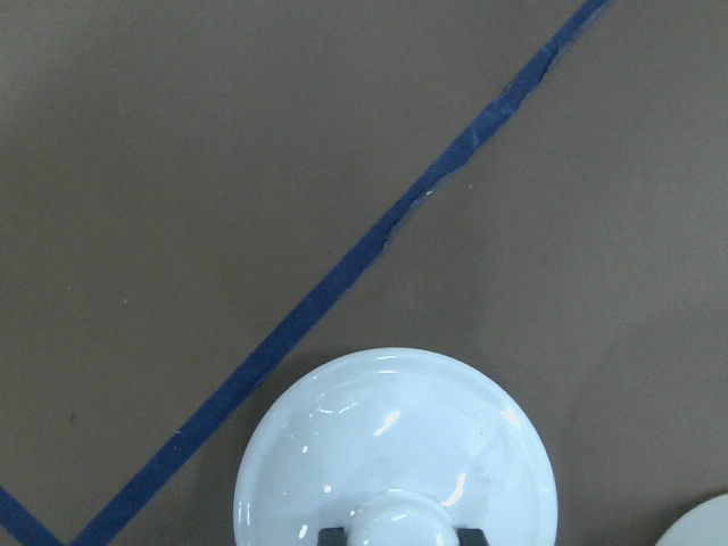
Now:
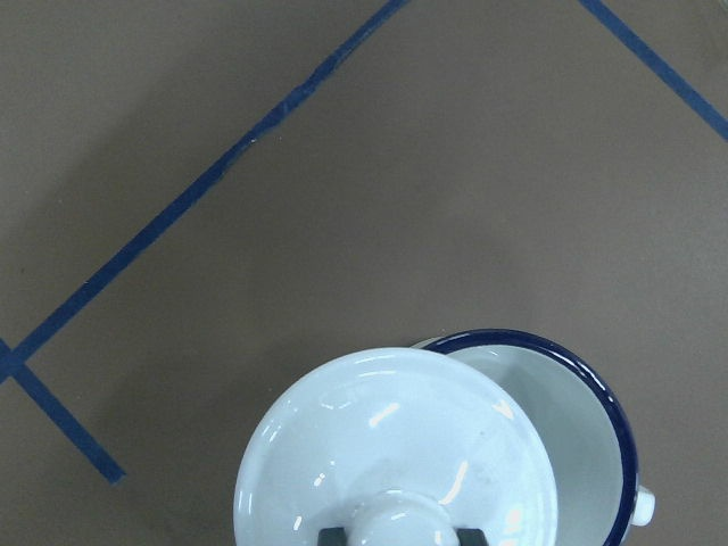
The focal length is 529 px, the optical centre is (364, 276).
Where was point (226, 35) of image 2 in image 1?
[375, 23]
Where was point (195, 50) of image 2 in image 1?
[326, 48]
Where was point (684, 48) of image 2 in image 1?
out of view
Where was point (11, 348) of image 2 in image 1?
[66, 542]
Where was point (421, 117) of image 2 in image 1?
[681, 147]
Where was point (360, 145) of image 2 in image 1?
[592, 193]
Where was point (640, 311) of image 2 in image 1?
out of view
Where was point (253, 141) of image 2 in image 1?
[427, 193]
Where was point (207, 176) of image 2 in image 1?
[360, 252]
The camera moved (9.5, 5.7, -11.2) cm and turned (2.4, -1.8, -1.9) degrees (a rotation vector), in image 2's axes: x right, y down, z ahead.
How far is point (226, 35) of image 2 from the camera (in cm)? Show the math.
Match in image 1: (375, 23)
Lens distortion: small
With the camera's turn undone = (375, 23) rotated by (-2.4, 1.8, 1.9) degrees = (399, 50)
Parallax in x = 399 - 226 = 173 px
Pixels from centre = 399 - 364 = 35 px
Depth = (focal length × move right - pixels from centre × move ahead) / parallax = (529 × 9.5 - 35 × (-11.2)) / 173 = (5025.5 - (-392)) / 173 = 5417.5 / 173 = 31.3 cm
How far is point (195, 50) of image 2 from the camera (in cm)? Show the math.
Match in image 1: (326, 48)
Lens distortion: small
With the camera's turn undone = (326, 48) rotated by (-2.4, 1.8, 1.9) degrees = (350, 73)
Parallax in x = 350 - 195 = 155 px
Pixels from centre = 350 - 364 = -14 px
Depth = (focal length × move right - pixels from centre × move ahead) / parallax = (529 × 9.5 - (-14) × (-11.2)) / 155 = (5025.5 - 156.8) / 155 = 4868.7 / 155 = 31.4 cm
